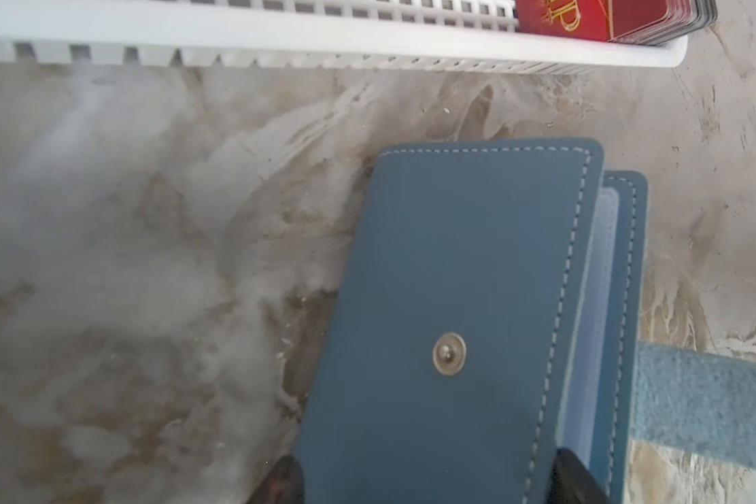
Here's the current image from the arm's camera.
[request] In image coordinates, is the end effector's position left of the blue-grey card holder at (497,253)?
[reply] Yes.
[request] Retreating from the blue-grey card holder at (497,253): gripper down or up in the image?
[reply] down
